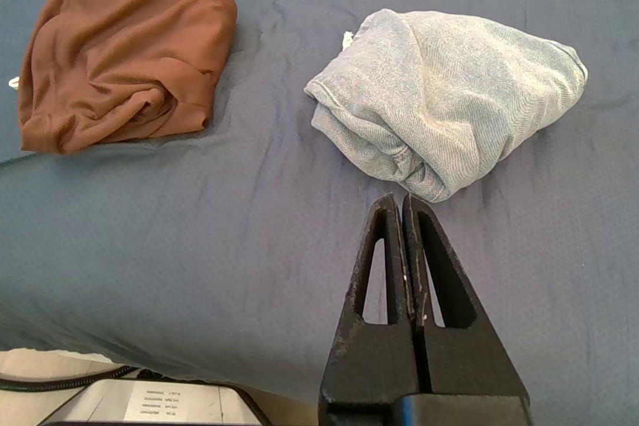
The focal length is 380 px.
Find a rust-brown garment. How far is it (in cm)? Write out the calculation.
Position in the image: (121, 71)
Edges: (19, 76), (219, 76)
Apparent size = 219 - 19 = 200 px
Actual size ≈ 21.7 cm
Distance = focal length × actual size / apparent size = 380 × 21.7 / 200 = 41.2 cm
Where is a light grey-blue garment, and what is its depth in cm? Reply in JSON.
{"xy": [447, 94], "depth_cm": 33.3}
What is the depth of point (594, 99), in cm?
42.3
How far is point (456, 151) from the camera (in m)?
0.335
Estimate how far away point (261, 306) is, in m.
0.345
